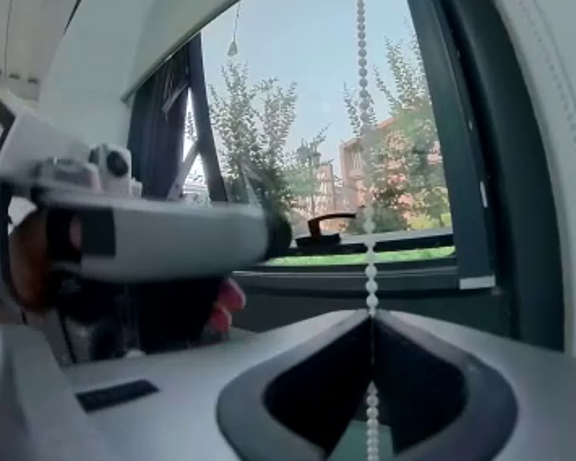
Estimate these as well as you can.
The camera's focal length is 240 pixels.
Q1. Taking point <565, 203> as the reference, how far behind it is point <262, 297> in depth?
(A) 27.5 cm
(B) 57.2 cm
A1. A

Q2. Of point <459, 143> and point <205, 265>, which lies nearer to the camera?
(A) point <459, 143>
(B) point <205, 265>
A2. B

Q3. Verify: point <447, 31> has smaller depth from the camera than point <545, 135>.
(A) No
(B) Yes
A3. A

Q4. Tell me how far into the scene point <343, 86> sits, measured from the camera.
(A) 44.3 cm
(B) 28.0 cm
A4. A

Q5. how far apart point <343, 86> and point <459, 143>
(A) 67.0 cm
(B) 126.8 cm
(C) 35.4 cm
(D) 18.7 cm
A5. C

